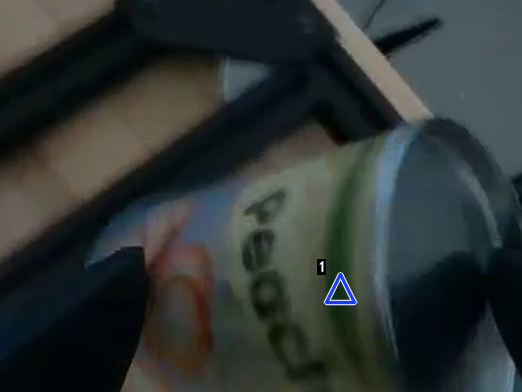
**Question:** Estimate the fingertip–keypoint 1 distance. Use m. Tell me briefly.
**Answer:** Keypoint 1 sits 0.025 m from the gripper's fingertips.

